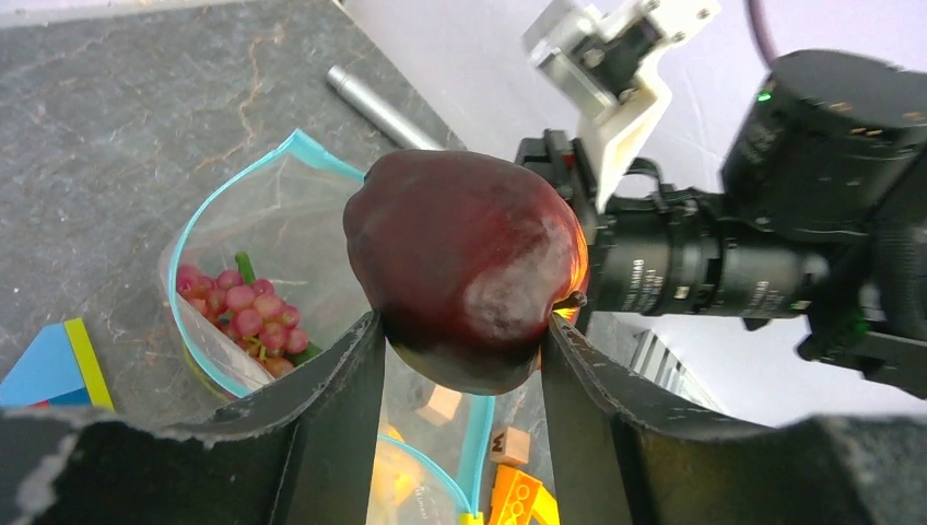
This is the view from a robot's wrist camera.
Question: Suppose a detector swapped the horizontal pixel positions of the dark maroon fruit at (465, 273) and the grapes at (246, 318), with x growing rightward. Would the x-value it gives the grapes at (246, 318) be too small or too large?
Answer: Too large

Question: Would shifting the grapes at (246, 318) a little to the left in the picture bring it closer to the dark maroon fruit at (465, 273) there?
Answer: No

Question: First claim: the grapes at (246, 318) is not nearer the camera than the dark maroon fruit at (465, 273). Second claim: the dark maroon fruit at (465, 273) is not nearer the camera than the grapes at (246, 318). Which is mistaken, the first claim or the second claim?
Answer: The second claim

